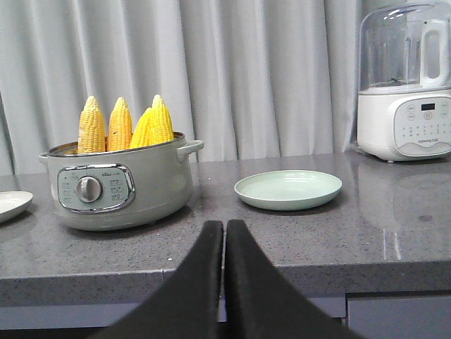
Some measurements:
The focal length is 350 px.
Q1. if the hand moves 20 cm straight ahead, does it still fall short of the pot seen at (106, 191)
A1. yes

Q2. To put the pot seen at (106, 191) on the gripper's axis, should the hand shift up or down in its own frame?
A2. It's down in the gripper's frame.

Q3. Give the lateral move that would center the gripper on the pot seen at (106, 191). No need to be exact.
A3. Roughly 17 cm to the left.

